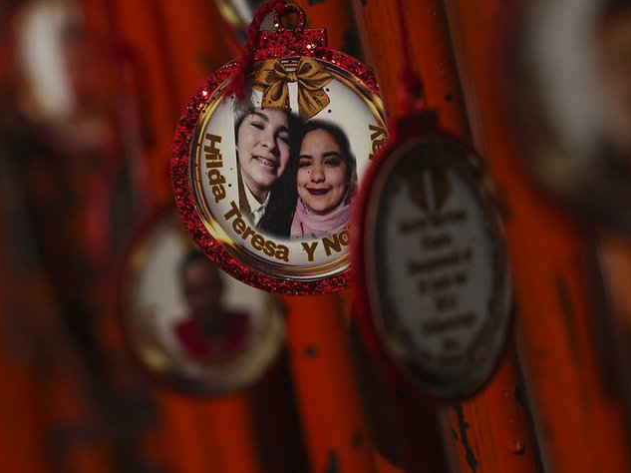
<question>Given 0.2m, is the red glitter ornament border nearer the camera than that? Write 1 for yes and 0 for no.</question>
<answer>0</answer>
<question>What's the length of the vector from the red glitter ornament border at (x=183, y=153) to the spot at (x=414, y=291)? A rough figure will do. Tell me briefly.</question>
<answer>roughly 0.08m</answer>
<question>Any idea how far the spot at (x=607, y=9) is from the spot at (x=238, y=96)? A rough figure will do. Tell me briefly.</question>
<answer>Best guess: 0.12m.</answer>
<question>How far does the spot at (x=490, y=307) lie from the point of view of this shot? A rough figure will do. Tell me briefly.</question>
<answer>0.42m.</answer>
